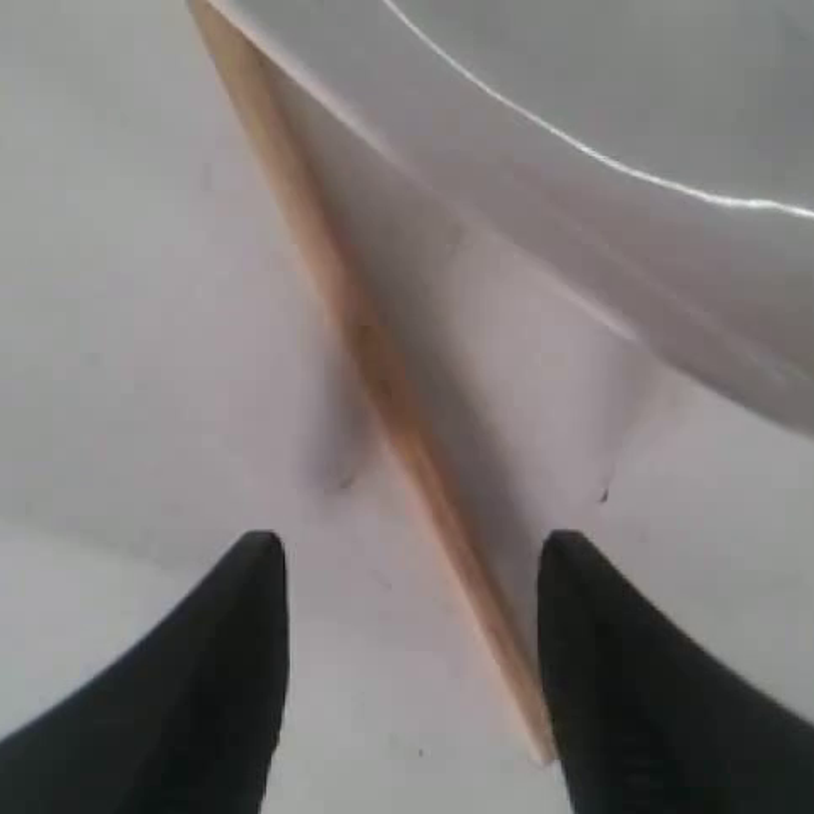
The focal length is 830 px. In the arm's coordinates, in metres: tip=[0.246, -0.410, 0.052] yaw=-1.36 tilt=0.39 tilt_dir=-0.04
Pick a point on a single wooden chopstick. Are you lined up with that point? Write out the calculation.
Single wooden chopstick: at (372, 365)
Spot straight below the gripper: (402, 564)
Gap right in the picture ≈ -0.005 m
Gap up in the picture ≈ 0.033 m
Picture right, in the arm's axes = (cos(yaw), sin(yaw)) = (cos(-1.36), sin(-1.36)) = (0.209, -0.978)
Picture up, in the arm's axes = (-sin(yaw), cos(yaw)) = (0.978, 0.209)
Move = gap right * picture right + gap up * picture up = -0.005 * (0.209, -0.978) + 0.033 * (0.978, 0.209) = (0.031, 0.012) m
Target = tip + move = (0.246, -0.410) + (0.031, 0.012) = (0.277, -0.398) m
Length of the move = sqrt(0.031^2 + 0.012^2) = 0.033 m
Lined up (within 0.02 m)? 0.033 >= 0.02, so no
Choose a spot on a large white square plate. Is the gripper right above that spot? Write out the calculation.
Large white square plate: at (677, 121)
Spot straight below the gripper: (402, 564)
Gap right in the picture ≈ 0.046 m
Gap up in the picture ≈ 0.074 m
Picture right, in the arm's axes = (cos(yaw), sin(yaw)) = (cos(-1.36), sin(-1.36)) = (0.209, -0.978)
Picture up, in the arm's axes = (-sin(yaw), cos(yaw)) = (0.978, 0.209)
Move = gap right * picture right + gap up * picture up = 0.046 * (0.209, -0.978) + 0.074 * (0.978, 0.209) = (0.082, -0.030) m
Target = tip + move = (0.246, -0.410) + (0.082, -0.030) = (0.328, -0.440) m
Length of the move = sqrt(0.082^2 + (-0.030)^2) = 0.087 m
Lined up (within 0.02 m)? 0.087 >= 0.02, so no
